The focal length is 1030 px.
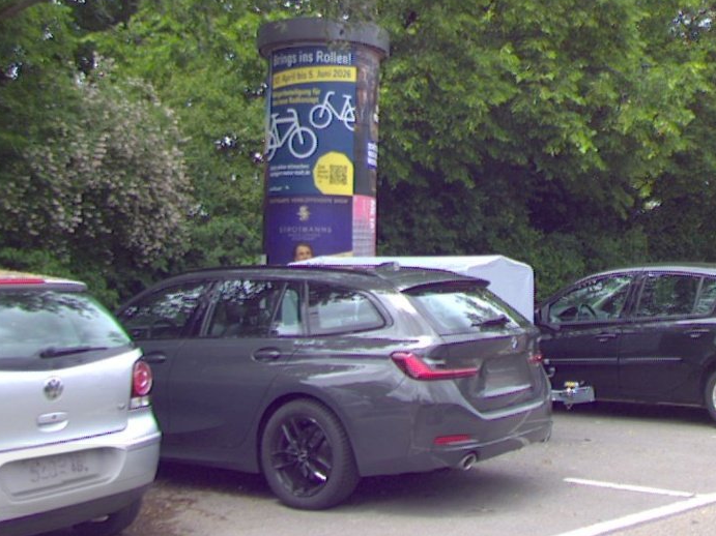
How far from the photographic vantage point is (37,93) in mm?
15701

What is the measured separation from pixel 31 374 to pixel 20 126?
40.4ft

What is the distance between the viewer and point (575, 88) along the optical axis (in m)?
19.5

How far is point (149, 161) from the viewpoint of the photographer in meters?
16.3

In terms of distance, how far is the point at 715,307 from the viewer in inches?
370

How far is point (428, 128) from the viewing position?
63.0ft

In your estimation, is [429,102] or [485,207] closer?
[429,102]

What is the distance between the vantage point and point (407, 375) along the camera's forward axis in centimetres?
594

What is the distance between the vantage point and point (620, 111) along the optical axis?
19.5 meters

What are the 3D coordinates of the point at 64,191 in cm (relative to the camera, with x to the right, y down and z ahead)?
(-440, -111, 1552)

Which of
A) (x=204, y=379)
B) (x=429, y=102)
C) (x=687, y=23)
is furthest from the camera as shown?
(x=687, y=23)

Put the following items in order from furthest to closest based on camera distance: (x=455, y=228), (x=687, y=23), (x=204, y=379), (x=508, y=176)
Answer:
(x=687, y=23) > (x=508, y=176) > (x=455, y=228) > (x=204, y=379)

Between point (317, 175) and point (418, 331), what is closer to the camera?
point (418, 331)

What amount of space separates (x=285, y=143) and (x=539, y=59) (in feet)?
28.7

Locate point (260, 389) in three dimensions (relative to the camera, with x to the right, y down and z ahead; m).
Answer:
(-0.60, 0.72, 6.41)

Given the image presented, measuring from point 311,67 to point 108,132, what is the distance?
451cm

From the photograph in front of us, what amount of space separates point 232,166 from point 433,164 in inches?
148

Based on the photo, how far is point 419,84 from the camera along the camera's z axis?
60.3ft

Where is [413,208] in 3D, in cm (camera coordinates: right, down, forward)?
(109, -112, 1996)

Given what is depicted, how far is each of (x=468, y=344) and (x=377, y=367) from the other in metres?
0.55

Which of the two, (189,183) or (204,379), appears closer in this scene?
(204,379)

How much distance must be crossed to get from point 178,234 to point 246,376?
10.6 meters

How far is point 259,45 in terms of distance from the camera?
12379mm
